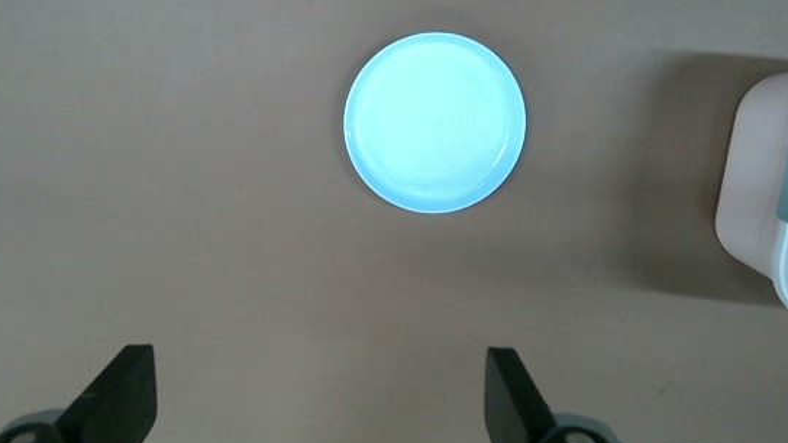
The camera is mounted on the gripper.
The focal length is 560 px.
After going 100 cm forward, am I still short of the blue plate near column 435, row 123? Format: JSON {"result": false}
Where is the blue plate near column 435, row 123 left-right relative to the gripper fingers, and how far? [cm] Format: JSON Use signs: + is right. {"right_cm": 9.3}
